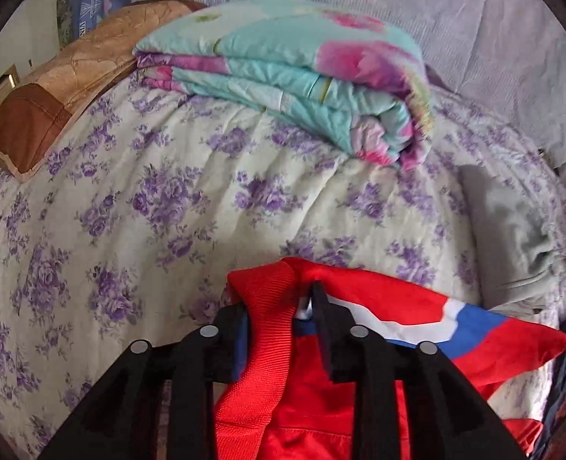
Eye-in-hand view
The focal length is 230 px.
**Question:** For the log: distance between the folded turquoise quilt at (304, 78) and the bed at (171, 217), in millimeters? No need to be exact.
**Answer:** 197

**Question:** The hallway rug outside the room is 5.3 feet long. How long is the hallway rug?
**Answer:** The hallway rug is 5.3 feet long.

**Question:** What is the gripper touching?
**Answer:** The gripper is at a red garment with white and blue stripes.

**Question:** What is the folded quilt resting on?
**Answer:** The folded quilt is resting on the bed.

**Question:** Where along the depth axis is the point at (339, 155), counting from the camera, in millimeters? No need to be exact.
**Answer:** 240

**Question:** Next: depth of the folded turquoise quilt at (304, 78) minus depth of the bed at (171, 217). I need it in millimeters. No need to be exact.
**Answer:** 39

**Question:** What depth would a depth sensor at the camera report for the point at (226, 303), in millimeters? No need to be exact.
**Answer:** 153

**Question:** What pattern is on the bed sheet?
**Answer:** The bed sheet has a purple floral pattern.

